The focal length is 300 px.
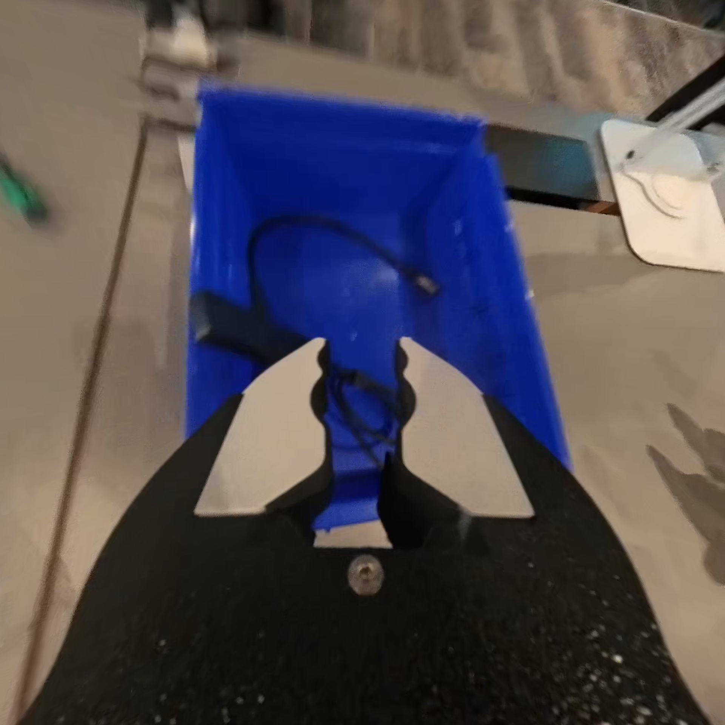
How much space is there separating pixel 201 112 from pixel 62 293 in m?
0.177

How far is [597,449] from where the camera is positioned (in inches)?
12.09

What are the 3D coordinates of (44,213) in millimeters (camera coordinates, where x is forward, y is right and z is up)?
(254, -265, 124)

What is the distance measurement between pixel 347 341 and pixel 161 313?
0.516ft

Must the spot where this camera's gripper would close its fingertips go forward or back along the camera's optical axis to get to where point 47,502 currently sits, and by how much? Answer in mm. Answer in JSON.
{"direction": "forward", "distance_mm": 64}

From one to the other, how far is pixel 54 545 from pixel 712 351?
2.183ft

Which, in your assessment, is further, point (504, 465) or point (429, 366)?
point (429, 366)

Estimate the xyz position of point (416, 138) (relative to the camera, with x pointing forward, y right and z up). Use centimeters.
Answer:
(24.6, 4.4, 18.1)

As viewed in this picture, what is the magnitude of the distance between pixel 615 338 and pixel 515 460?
1.220 feet

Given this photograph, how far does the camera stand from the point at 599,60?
1.680m

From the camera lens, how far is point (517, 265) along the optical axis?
0.213m

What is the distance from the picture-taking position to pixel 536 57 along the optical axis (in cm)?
157.7

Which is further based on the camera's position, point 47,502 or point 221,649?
point 47,502

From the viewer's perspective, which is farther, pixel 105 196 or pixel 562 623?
pixel 105 196

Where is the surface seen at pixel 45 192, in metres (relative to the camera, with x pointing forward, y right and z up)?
(0.258, -0.269, 0.144)

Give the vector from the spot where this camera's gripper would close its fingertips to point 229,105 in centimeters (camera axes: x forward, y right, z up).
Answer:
(6.5, -9.2, 16.7)

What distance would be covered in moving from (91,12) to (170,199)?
0.231m

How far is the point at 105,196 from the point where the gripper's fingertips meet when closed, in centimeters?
29.2

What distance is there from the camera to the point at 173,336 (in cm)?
25.1

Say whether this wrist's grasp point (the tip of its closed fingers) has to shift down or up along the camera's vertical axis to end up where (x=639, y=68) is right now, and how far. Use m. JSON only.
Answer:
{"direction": "up", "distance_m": 1.675}

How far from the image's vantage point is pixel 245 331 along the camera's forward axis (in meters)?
0.167

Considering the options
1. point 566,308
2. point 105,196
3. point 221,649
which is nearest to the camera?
point 221,649

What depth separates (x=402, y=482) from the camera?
0.234ft

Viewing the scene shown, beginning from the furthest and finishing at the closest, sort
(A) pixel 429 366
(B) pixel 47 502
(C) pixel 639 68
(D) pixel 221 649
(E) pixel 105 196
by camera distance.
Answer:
1. (C) pixel 639 68
2. (E) pixel 105 196
3. (B) pixel 47 502
4. (A) pixel 429 366
5. (D) pixel 221 649

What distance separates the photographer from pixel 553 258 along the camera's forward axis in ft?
1.165

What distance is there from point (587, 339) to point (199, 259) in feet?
1.248

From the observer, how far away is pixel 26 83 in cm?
27.8
